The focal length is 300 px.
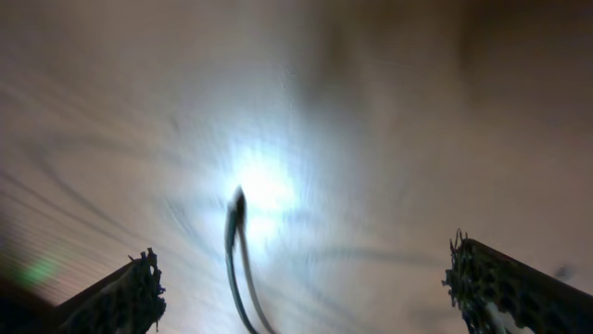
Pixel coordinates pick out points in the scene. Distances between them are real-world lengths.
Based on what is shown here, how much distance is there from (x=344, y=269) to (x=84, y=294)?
166mm

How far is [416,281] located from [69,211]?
25.8 centimetres

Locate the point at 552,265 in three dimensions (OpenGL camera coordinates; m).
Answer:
(0.161, -0.062, -0.185)

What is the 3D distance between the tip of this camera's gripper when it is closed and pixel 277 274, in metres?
0.131

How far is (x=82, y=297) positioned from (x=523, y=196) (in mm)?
210

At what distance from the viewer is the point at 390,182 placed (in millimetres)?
181

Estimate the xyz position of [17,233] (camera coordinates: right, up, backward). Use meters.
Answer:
(-0.224, -0.055, -0.241)

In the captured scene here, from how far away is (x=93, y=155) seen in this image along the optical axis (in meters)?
0.204

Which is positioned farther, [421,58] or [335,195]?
[335,195]

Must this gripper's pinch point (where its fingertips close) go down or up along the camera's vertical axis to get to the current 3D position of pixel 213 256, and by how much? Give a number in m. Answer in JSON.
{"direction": "down", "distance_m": 0.032}

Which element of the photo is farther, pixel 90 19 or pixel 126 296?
pixel 90 19

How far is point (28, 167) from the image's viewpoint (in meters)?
0.216

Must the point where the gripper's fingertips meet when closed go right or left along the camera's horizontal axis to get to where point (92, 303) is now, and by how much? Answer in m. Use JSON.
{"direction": "left", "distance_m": 0.046}

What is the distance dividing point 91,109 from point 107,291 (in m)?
0.161

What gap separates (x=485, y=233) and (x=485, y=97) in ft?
0.274

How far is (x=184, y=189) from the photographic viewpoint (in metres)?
0.203

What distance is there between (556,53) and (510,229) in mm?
100

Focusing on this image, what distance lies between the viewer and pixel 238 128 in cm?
18.3

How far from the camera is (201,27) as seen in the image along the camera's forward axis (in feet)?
0.541

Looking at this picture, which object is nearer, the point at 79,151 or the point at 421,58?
the point at 421,58

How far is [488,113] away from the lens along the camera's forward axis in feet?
0.523

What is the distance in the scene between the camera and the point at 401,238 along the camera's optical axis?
0.193 metres

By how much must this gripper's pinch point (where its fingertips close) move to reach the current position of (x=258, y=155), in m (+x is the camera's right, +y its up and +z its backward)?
(-0.021, 0.041, -0.092)

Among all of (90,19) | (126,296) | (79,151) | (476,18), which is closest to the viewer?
(126,296)

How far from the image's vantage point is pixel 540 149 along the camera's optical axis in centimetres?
16.2

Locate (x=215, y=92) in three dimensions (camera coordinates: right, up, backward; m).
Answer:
(-0.046, 0.043, -0.177)

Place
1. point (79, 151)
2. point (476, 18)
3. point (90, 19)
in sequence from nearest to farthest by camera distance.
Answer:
point (476, 18) < point (90, 19) < point (79, 151)
